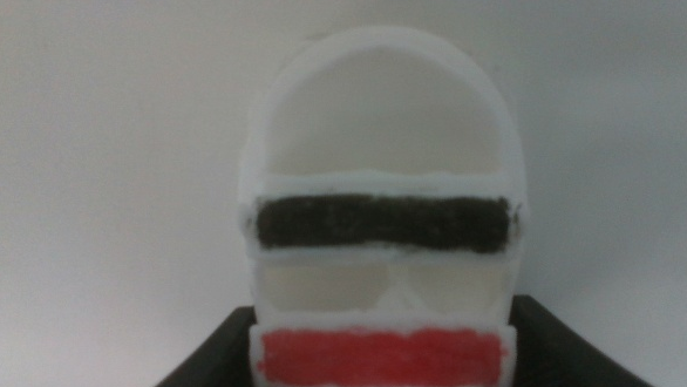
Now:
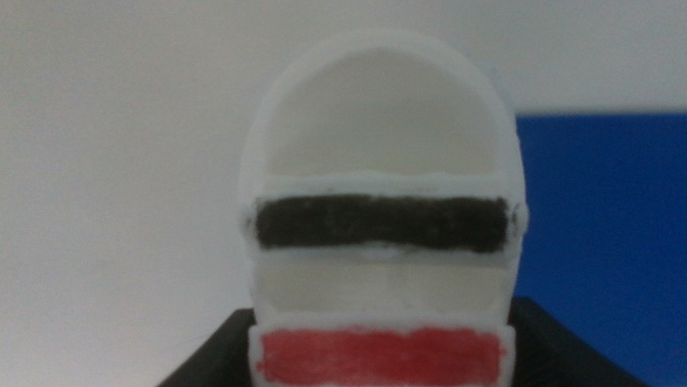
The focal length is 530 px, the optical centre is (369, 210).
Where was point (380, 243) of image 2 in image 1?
moved
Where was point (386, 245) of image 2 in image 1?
moved
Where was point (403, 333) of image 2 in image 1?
moved
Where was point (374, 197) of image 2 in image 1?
moved
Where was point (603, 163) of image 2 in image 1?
out of view
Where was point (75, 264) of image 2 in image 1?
out of view
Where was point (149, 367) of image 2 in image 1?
out of view
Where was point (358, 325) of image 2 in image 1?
moved
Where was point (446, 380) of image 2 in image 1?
moved
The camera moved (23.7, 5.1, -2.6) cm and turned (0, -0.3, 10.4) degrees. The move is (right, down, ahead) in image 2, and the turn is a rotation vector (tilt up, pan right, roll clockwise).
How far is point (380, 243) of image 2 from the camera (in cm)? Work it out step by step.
Match in image 1: it moved, so can't triangulate
Depth by eye ≈ 9.6 cm
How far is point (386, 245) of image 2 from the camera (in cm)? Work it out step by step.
Match in image 1: it moved, so can't triangulate
Depth by eye ≈ 9.6 cm
